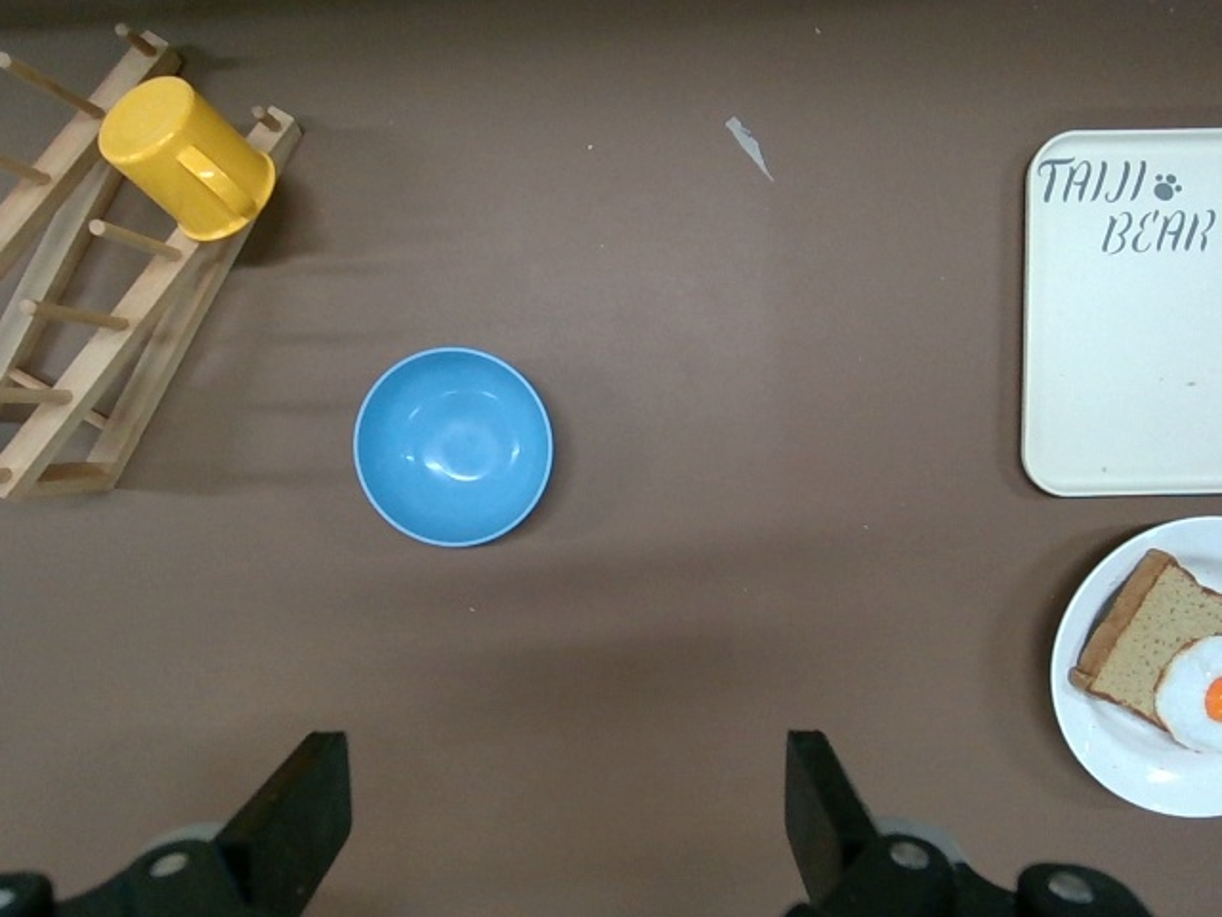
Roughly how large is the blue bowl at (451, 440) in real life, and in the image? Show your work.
Physical span ≈ 13.3 cm
Edge pixels: (354, 447), (552, 447)
Span in pixels = 552 − 354 = 198 px
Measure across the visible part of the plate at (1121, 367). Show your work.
Physical span ≈ 26.5 cm
Edge pixels: (1121, 130), (1121, 493)
Span in pixels = 493 − 130 = 363 px
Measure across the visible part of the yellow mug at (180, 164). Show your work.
Physical span ≈ 6.2 cm
Edge pixels: (151, 196), (222, 121)
Span in pixels = √((222 − 151)² + (196 − 121)²) = 103 px
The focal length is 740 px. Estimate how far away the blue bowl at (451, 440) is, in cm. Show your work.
Distance = focal length × physical span ÷ span in pixels = 740 × 13.3 ÷ 198 = 49.7 cm
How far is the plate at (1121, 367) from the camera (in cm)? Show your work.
Distance = focal length × physical span ÷ span in pixels = 740 × 26.5 ÷ 363 = 54.0 cm
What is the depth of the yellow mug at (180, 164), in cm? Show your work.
Distance = focal length × physical span ÷ span in pixels = 740 × 6.2 ÷ 103 = 44.5 cm
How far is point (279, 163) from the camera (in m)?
0.522
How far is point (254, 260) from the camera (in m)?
0.539
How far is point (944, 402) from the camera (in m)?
0.547
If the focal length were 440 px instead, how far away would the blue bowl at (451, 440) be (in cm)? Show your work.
Distance = focal length × physical span ÷ span in pixels = 440 × 13.3 ÷ 198 = 29.6 cm
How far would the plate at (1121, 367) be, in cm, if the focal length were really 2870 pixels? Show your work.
Distance = focal length × physical span ÷ span in pixels = 2870 × 26.5 ÷ 363 = 209.5 cm
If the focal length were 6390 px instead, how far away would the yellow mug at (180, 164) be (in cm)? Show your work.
Distance = focal length × physical span ÷ span in pixels = 6390 × 6.2 ÷ 103 = 384.6 cm
